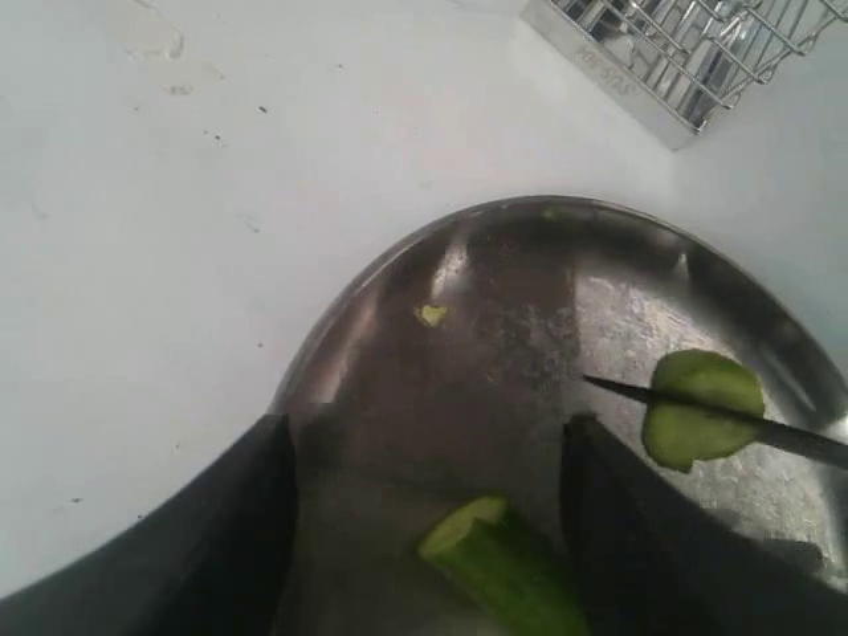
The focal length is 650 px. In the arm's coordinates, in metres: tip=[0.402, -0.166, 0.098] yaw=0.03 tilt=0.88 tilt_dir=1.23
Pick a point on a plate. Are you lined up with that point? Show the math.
Plate: at (431, 390)
Spot straight below the gripper: (321, 509)
Gap right in the picture ≈ 0.033 m
Gap up in the picture ≈ 0.038 m
Picture right, in the arm's axes = (cos(yaw), sin(yaw)) = (cos(0.03), sin(0.03)) = (1.000, 0.030)
Picture up, in the arm's axes = (-sin(yaw), cos(yaw)) = (-0.030, 1.000)
Move = gap right × picture right + gap up × picture up = 0.033 × (1.000, 0.030) + 0.038 × (-0.030, 1.000) = (0.032, 0.039) m
Goal = tip + move = (0.402, -0.166) + (0.032, 0.039) = (0.434, -0.127) m
Distance to move = √(0.032² + 0.039²) = 0.050 m
Lined up (within 0.02 m)? 0.050 ≥ 0.02, so no
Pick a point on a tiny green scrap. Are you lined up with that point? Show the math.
Tiny green scrap: at (431, 314)
Spot straight below the gripper: (321, 509)
Gap right in the picture ≈ 0.033 m
Gap up in the picture ≈ 0.063 m
Picture right, in the arm's axes = (cos(yaw), sin(yaw)) = (cos(0.03), sin(0.03)) = (1.000, 0.030)
Picture up, in the arm's axes = (-sin(yaw), cos(yaw)) = (-0.030, 1.000)
Move = gap right × picture right + gap up × picture up = 0.033 × (1.000, 0.030) + 0.063 × (-0.030, 1.000) = (0.031, 0.064) m
Goal = tip + move = (0.402, -0.166) + (0.031, 0.064) = (0.433, -0.102) m
Distance to move = √(0.031² + 0.064²) = 0.071 m
Lined up (within 0.02 m)? 0.071 ≥ 0.02, so no
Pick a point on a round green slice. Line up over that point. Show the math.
Round green slice: at (681, 436)
Spot straight below the gripper: (321, 509)
Gap right in the picture ≈ 0.122 m
Gap up in the picture ≈ 0.028 m
Picture right, in the arm's axes = (cos(yaw), sin(yaw)) = (cos(0.03), sin(0.03)) = (1.000, 0.030)
Picture up, in the arm's axes = (-sin(yaw), cos(yaw)) = (-0.030, 1.000)
Move = gap right × picture right + gap up × picture up = 0.122 × (1.000, 0.030) + 0.028 × (-0.030, 1.000) = (0.121, 0.032) m
Goal = tip + move = (0.402, -0.166) + (0.121, 0.032) = (0.523, -0.134) m
Distance to move = √(0.121² + 0.032²) = 0.125 m
Already lined up (within 0.02 m)? 0.125 ≥ 0.02, so no
